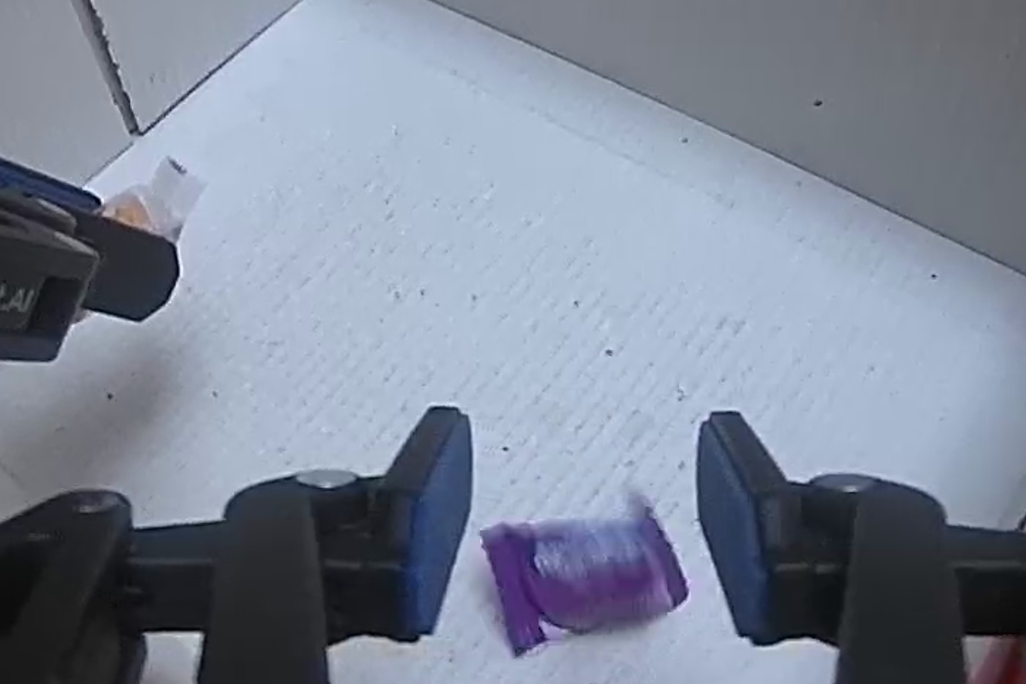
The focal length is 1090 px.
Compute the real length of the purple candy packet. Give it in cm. 3.8
